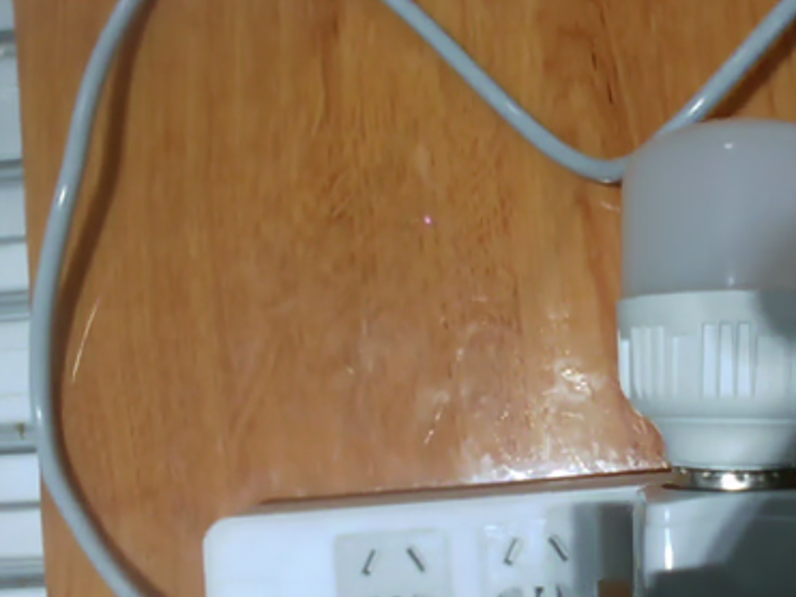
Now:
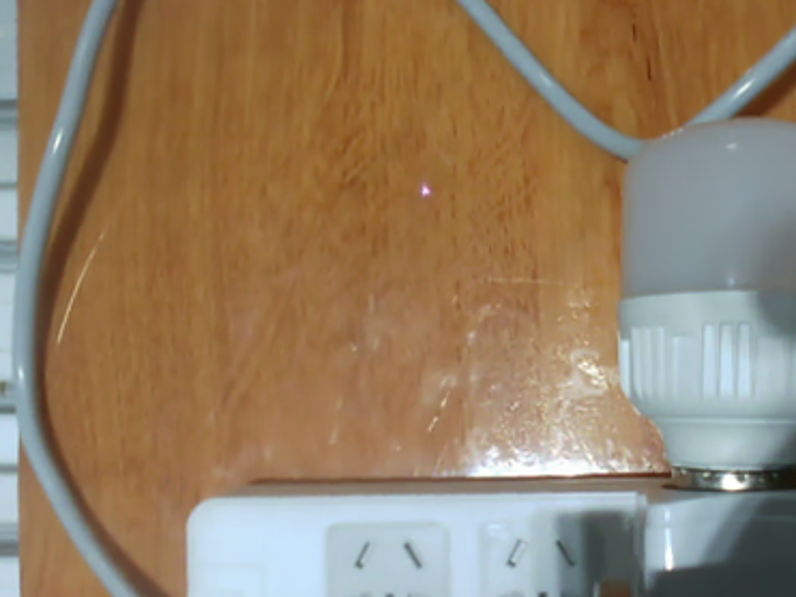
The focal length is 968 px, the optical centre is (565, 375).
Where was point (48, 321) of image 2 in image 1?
[61, 362]
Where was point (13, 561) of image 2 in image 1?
[41, 592]
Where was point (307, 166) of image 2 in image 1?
[297, 203]
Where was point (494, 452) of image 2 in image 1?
[488, 459]
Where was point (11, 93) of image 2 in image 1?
[15, 153]
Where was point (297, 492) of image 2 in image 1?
[304, 508]
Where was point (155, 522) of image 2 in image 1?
[173, 546]
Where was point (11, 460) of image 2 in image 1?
[34, 497]
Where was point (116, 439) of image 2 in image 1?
[132, 470]
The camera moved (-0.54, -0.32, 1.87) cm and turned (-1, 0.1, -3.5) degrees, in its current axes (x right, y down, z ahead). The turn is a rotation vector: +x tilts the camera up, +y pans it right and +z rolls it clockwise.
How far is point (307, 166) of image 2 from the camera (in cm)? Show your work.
In image 1: (297, 203)
Lens distortion: small
Corrected for the turn = (297, 203) rotated by (1, -0.1, 3.5) degrees = (306, 169)
Parallax in y = 169 - 166 = 3 px, too small to triangulate
Depth ~ 30.0 cm
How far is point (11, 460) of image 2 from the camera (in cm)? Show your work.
In image 1: (34, 497)
Lens distortion: small
Corrected for the turn = (34, 497) rotated by (1, -0.1, 3.5) degrees = (27, 447)
Parallax in x = 27 - 11 = 16 px
Pixels from centre = 27 - 565 = -538 px
Depth = (focal length * move right - pixels from centre * move ahead) / parallax = (968 * (-0.54) - (-538) * 1.87) / 16 = (-522.72 - (-1006.06)) / 16 = 483.34 / 16 = 30.2 cm
